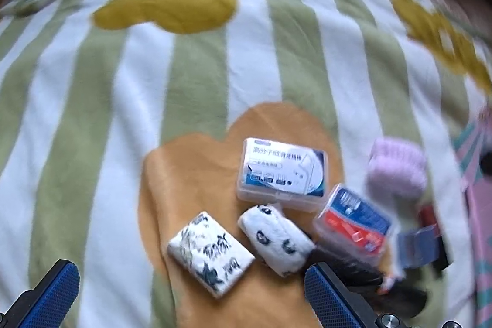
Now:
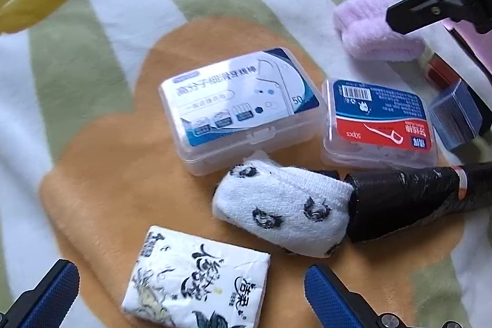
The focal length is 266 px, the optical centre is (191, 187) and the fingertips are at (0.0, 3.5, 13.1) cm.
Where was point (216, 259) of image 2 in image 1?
[228, 244]
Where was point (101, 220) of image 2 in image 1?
[175, 193]
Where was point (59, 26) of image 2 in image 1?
[198, 49]
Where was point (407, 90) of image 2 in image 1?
[385, 215]
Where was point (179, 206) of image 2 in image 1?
[221, 209]
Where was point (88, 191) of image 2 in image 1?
[173, 173]
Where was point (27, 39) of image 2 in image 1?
[171, 43]
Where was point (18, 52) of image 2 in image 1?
[161, 50]
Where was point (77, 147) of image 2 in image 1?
[178, 143]
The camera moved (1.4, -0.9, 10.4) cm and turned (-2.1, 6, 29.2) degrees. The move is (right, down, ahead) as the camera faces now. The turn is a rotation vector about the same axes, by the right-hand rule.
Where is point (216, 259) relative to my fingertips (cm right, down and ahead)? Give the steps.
Match in image 1: (228, 244)
Lens distortion: small
Without the rotation = (228, 244) rotated by (2.1, -6, -29.2) degrees = (221, 216)
Parallax in y = 216 - 259 = -43 px
Pixels from centre = 216 - 187 = 29 px
Depth = (focal length × move down - pixels from centre × move ahead) / parallax = (266 × (-0.9) - 29 × 10.4) / (-43) = (-239.4 - 301.6) / (-43) = -541 / (-43) = 12.6 cm
Right of the camera = (x - centre x) × depth / focal length = (216 - 191) × 12.6 / 266 = 1.2 cm
Down from the camera = (y - centre y) × depth / focal length = (259 - 187) × 12.6 / 266 = 3.4 cm
Offset = (right, down, depth) - fingertips = (1.2, 3.4, 12.6) - (0.0, 3.5, 13.1) = (1.2, -0.1, -0.5) cm
Would the fingertips close on that exact spot? yes
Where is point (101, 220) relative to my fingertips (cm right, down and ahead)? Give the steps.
Match in image 1: (175, 193)
Lens distortion: too large to triangulate
Estimated depth ≈ 14.4 cm
Right of the camera ≈ -5.1 cm
Down from the camera ≈ 1.9 cm
Offset = (right, down, depth) - fingertips = (-5.1, 1.9, 14.4) - (0.0, 3.5, 13.1) = (-5.1, -1.6, 1.3) cm
Would the fingertips close on that exact spot? no
